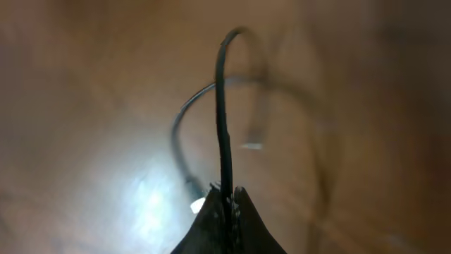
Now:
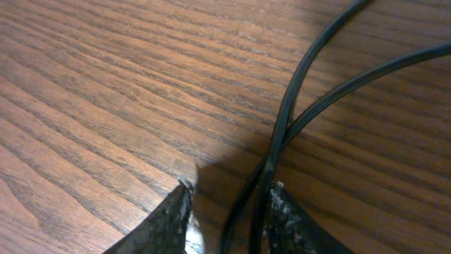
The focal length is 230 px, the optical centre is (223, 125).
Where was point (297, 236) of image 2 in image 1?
on the gripper
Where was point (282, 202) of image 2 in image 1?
on the gripper
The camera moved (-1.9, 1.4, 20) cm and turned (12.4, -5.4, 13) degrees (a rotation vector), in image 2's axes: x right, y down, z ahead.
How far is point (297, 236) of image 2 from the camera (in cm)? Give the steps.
Same point in image 1: it moves with the camera, so can't triangulate
Depth ≈ 6.1 cm
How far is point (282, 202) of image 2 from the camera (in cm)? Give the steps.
Same point in image 1: it moves with the camera, so can't triangulate
Depth ≈ 7.8 cm
